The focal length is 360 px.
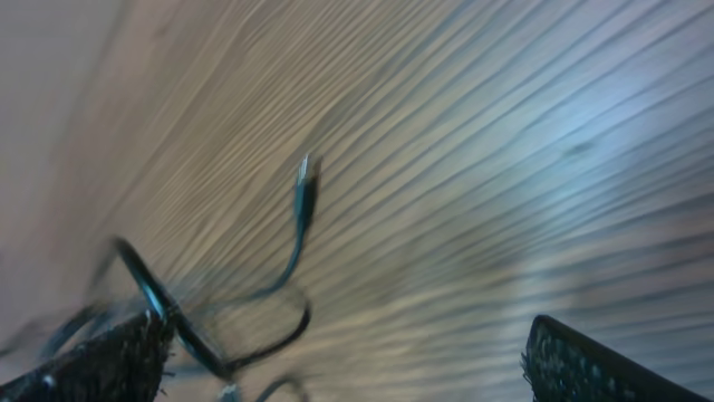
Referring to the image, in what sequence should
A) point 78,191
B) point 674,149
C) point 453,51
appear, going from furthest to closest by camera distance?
1. point 78,191
2. point 453,51
3. point 674,149

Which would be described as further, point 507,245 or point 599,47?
point 507,245

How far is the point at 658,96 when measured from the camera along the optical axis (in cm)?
13.1

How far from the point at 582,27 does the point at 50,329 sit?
818 mm

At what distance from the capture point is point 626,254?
5.50 inches

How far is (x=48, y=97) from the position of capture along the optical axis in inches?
17.70

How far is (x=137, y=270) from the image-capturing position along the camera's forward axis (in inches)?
15.57

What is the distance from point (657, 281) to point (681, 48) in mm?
85

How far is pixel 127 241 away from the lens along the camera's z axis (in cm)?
40.5

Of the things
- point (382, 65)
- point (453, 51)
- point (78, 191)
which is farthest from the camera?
point (78, 191)

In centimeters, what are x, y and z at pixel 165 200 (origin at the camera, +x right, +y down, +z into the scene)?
(-18.2, 0.1, 34.8)

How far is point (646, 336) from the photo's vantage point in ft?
0.451

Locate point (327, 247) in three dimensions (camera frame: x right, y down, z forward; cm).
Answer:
(-1.7, 3.1, 23.0)

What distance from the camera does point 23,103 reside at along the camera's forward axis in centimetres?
44.4

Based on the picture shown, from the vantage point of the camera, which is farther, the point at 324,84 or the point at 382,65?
the point at 324,84

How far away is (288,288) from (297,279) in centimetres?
1.2

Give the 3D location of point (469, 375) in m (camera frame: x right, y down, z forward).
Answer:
(0.058, 0.088, 0.180)

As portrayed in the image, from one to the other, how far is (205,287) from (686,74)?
334mm

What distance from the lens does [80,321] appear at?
515 millimetres

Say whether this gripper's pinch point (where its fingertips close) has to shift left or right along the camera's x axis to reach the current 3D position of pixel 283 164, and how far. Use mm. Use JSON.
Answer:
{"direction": "left", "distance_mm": 48}

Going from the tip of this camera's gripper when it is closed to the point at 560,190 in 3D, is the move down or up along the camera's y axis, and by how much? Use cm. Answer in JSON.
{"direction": "up", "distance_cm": 3.9}

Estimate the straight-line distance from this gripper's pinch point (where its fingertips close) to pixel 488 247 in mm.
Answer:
100

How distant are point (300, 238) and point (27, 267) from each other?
0.730 meters

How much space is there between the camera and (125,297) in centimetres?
41.8

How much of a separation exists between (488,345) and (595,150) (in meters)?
0.100

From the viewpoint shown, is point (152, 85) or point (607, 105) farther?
point (152, 85)

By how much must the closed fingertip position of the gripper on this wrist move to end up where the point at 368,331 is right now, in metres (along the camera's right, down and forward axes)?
(0.009, 0.043, 0.120)
